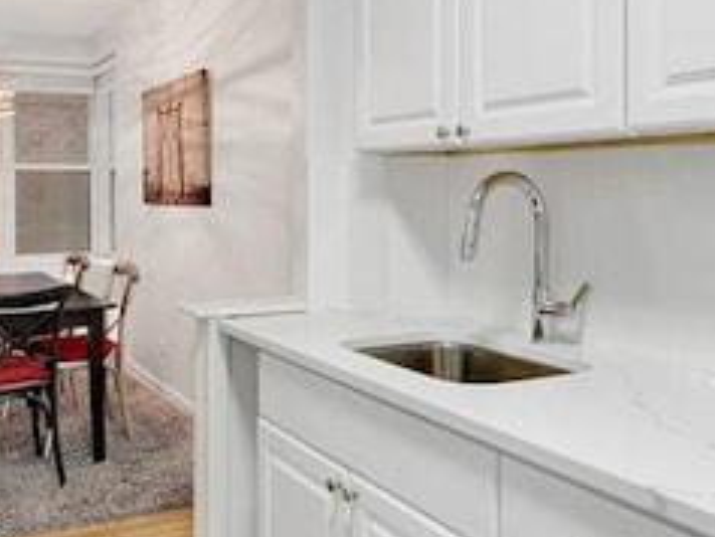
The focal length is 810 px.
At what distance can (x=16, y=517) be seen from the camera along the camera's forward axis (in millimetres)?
2929

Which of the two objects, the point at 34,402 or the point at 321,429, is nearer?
the point at 321,429

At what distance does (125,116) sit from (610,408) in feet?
14.9

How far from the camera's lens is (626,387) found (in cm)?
156

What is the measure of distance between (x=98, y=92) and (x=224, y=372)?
430 cm

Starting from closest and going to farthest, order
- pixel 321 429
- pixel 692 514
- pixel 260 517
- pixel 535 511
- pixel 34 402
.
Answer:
pixel 692 514 → pixel 535 511 → pixel 321 429 → pixel 260 517 → pixel 34 402

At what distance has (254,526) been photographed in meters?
2.32

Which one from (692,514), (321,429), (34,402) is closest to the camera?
(692,514)

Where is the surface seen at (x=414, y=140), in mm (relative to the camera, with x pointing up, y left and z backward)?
(320, -126, -1997)

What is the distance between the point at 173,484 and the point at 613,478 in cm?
257

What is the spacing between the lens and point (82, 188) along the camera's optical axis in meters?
5.95

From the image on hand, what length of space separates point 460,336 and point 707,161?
719 millimetres

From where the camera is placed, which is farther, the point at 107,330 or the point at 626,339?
the point at 107,330

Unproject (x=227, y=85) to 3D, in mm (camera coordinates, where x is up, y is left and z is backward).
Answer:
(906, 655, -3859)

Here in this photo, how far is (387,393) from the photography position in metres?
1.53

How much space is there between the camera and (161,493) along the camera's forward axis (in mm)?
3250

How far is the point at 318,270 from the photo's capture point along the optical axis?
7.66ft

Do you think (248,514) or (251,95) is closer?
(248,514)

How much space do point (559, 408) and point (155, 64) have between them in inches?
154

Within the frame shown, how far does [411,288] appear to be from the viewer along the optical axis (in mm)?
2379

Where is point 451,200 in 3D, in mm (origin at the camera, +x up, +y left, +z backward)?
(205, -250, -2382)

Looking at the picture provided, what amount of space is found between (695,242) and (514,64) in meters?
0.50

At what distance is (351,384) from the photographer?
1.65 m
